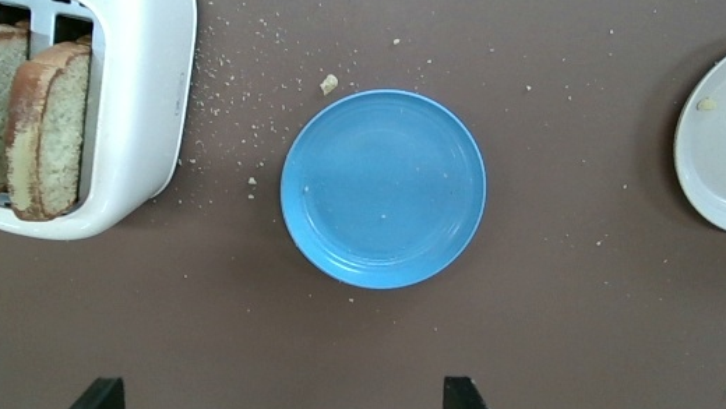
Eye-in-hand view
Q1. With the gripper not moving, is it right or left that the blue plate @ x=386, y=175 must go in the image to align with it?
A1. left

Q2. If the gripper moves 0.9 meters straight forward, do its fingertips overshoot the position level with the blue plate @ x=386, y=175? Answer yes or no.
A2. yes

